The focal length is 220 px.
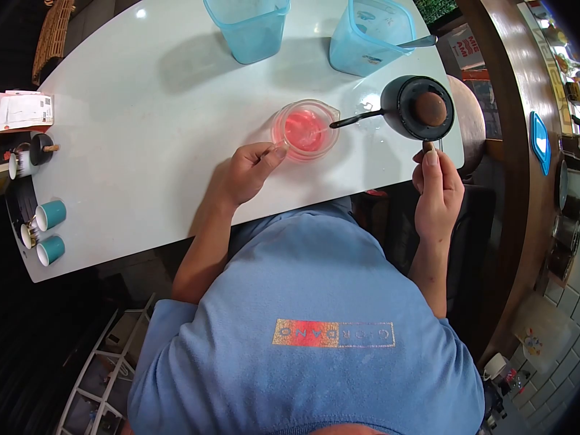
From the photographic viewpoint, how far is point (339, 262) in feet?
0.85

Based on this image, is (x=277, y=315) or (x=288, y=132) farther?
(x=288, y=132)

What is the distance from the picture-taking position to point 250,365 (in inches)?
5.60

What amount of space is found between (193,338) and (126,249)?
1.148 feet

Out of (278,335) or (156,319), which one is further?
(156,319)

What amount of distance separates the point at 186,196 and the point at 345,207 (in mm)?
423

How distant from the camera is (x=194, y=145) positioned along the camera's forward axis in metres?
0.35

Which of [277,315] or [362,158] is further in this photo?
[362,158]

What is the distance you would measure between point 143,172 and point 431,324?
50.1 centimetres

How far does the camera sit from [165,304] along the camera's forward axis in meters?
0.30

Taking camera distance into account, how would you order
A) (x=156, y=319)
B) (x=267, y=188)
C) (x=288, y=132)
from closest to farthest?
(x=156, y=319)
(x=288, y=132)
(x=267, y=188)

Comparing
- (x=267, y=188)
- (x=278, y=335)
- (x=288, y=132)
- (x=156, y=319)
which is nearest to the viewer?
(x=278, y=335)

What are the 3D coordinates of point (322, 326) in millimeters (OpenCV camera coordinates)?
(29, 92, 173)

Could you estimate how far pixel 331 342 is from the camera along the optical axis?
0.16 m

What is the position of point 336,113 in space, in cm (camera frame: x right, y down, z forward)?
(6.5, -14.3, 27.9)

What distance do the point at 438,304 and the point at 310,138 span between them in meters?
0.35

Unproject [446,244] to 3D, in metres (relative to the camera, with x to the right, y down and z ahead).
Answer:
(0.202, 0.032, 0.234)

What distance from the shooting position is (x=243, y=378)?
133 millimetres

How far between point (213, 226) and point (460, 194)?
338mm

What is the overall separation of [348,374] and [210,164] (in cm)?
36.3

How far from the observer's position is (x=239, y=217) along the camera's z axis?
0.41 m

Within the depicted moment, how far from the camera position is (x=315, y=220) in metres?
0.34

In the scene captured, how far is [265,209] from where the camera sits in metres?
0.40
